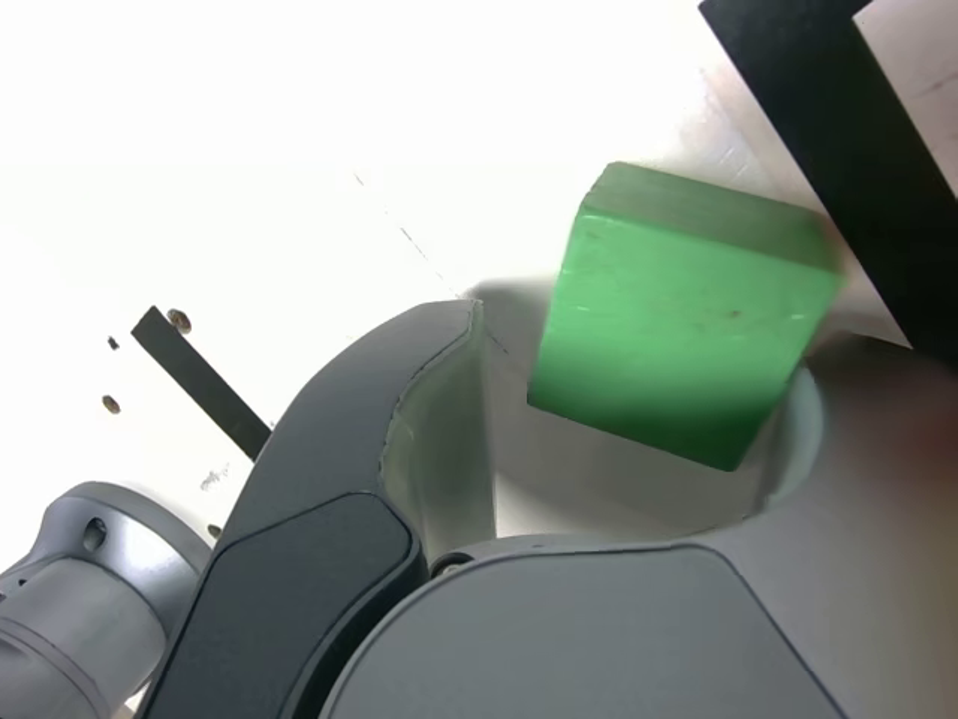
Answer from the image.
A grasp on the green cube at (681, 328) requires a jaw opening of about 4.1 centimetres.
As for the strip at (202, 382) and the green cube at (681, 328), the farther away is the strip.
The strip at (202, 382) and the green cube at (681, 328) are 16.7 centimetres apart.
